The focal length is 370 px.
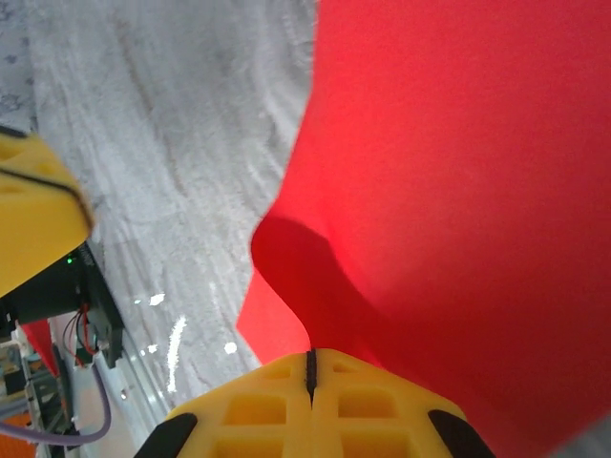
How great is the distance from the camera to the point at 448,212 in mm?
80

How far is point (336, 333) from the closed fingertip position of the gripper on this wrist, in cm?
1.5

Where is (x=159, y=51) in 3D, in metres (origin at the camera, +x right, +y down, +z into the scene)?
(-0.070, -0.085, 0.177)

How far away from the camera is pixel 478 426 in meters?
0.084

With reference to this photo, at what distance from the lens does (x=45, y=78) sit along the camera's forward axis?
405 mm

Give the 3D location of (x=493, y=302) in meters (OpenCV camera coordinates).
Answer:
(0.038, 0.015, 0.076)

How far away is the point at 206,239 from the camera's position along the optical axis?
0.563 ft

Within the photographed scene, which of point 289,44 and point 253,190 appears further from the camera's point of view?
point 253,190

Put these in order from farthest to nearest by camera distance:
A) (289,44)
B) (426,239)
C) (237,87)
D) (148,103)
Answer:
(148,103) > (237,87) > (289,44) > (426,239)

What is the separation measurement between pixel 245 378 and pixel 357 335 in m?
0.038

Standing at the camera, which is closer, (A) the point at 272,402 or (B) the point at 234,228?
(A) the point at 272,402

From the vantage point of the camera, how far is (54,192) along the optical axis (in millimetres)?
98

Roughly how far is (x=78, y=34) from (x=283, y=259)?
0.901ft

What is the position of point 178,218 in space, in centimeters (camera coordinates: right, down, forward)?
(-6.7, -0.6, 19.2)

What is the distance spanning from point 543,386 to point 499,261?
2.5cm

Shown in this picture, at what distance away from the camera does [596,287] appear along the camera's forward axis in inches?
2.46

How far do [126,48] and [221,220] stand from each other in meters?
0.129

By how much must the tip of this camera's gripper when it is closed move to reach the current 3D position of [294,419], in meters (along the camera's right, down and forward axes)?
(-0.003, -0.004, -0.032)

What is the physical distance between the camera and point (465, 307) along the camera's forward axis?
0.080 meters

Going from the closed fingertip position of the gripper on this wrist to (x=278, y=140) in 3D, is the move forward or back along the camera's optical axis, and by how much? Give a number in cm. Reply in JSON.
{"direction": "forward", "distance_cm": 2.8}

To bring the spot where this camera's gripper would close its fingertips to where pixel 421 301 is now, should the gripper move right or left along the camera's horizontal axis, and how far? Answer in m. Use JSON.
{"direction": "right", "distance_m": 0.026}

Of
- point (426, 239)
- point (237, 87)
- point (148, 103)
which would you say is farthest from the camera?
point (148, 103)

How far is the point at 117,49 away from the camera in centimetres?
22.0

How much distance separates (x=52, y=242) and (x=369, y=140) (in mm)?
89

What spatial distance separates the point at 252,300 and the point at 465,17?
0.381ft

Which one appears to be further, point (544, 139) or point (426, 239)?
point (426, 239)

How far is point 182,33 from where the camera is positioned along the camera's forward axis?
0.518 feet
